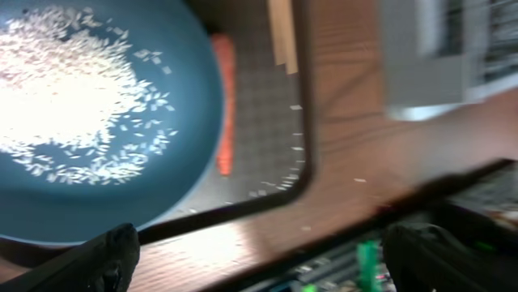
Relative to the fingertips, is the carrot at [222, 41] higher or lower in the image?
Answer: Higher
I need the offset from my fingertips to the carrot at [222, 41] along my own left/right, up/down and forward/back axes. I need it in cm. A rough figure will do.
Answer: Left: 4 cm, then up: 5 cm, then forward: 19 cm
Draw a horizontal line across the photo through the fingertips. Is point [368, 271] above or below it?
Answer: Below
